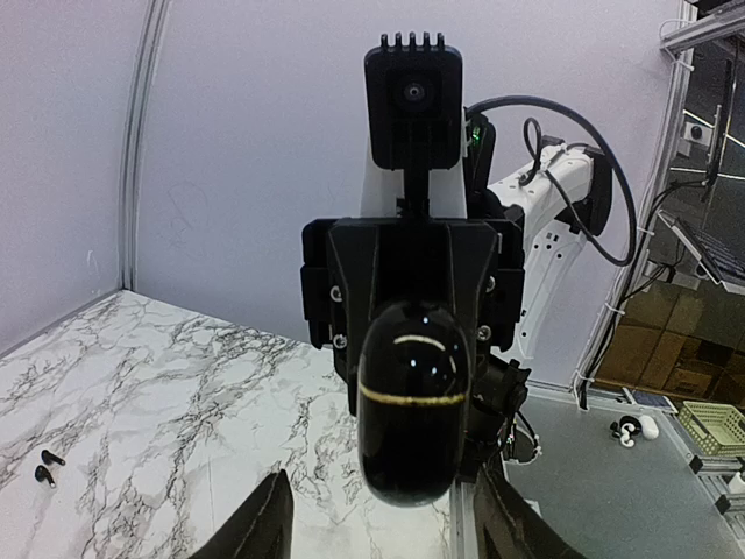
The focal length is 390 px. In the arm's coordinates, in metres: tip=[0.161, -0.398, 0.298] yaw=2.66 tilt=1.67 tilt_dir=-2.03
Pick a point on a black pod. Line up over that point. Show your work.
Black pod: at (412, 383)
Where the gripper would land: (383, 492)
Gap right in the image ~ -0.003 m
Gap up in the image ~ -0.011 m (measured in the arm's xy plane; from this camera angle, the point appears above the landing spot)
Image right, in the arm's axes = (cos(yaw), sin(yaw)) = (cos(2.66), sin(2.66)) = (-0.886, 0.463)
Image up, in the arm's axes = (-sin(yaw), cos(yaw)) = (-0.463, -0.886)
Move = gap right * image right + gap up * image up = -0.003 * (-0.886, 0.463) + (-0.011) * (-0.463, -0.886) = (0.008, 0.008) m
Goal = tip + move = (0.161, -0.398) + (0.008, 0.008) = (0.169, -0.390) m
Length of the move = sqrt(0.008**2 + 0.008**2) = 0.011 m
Lined up before moving (within 0.02 m)? 0.011 < 0.02, so yes
